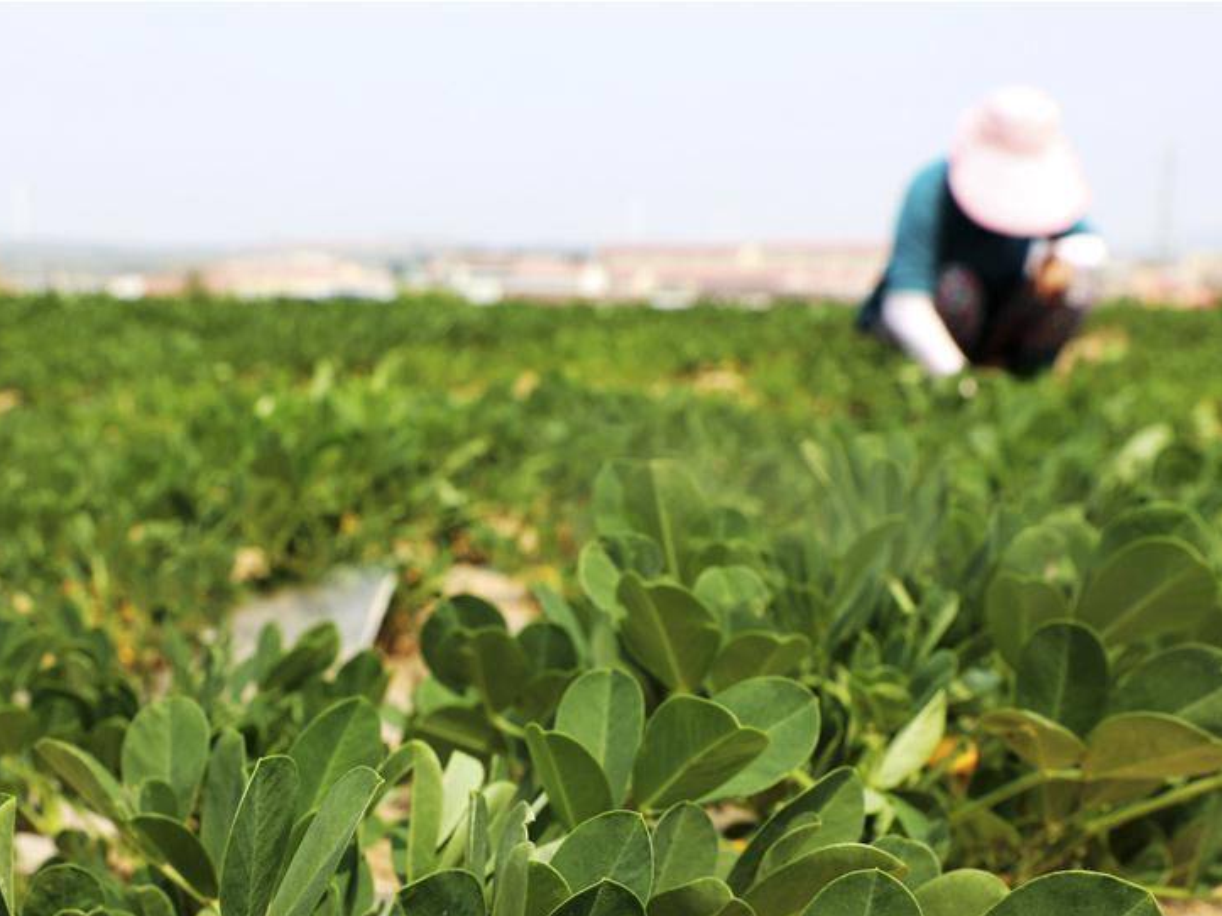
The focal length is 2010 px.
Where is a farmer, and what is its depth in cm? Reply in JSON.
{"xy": [991, 245], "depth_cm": 444.6}
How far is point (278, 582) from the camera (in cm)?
308.5
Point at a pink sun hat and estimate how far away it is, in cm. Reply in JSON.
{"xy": [1018, 166], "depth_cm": 420.9}
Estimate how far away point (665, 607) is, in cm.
214.5
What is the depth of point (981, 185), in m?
4.238
